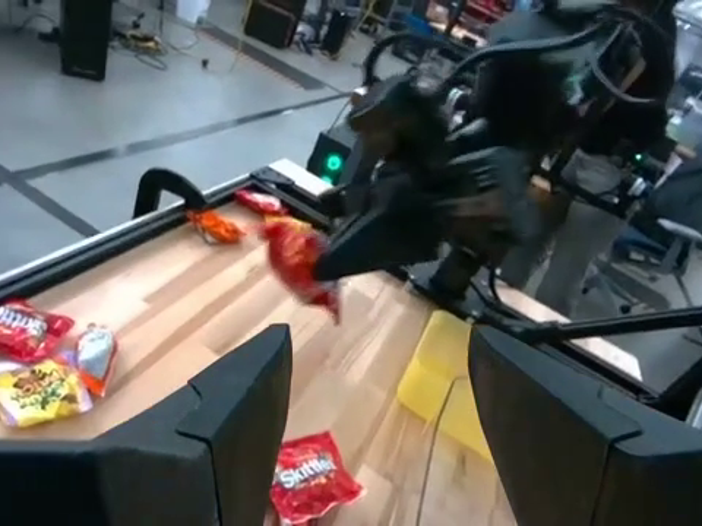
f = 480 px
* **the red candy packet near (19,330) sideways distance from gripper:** left 29.7 centimetres
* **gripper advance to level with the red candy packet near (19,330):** 27.4 centimetres
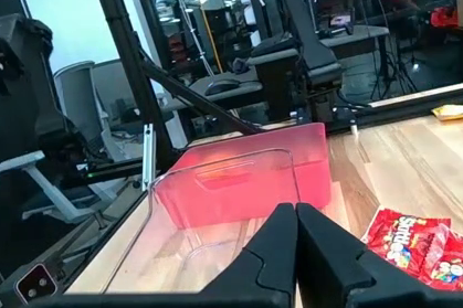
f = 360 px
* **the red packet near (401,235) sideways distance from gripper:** right 11.7 centimetres
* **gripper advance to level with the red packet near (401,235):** 19.3 centimetres
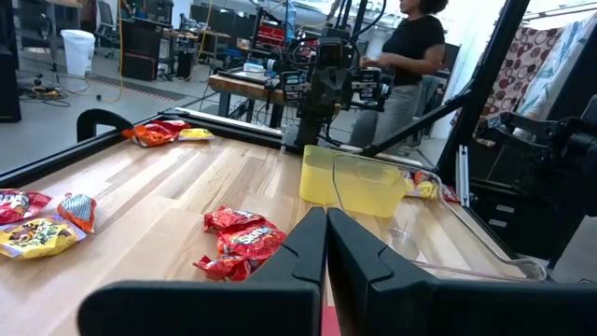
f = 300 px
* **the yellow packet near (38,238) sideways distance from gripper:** left 27.0 centimetres
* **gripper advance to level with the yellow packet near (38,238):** 15.8 centimetres
